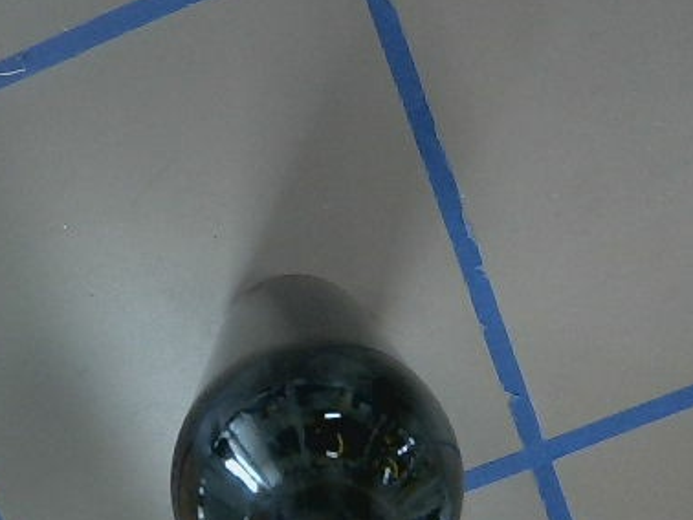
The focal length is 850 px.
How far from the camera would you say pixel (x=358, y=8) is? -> Roughly 35.0cm from the viewpoint.
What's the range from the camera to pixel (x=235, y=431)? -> 20.6cm.
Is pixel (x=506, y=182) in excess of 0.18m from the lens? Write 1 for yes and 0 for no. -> 1
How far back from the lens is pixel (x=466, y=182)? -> 36.5cm, roughly.
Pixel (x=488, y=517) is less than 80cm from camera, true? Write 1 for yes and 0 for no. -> 1
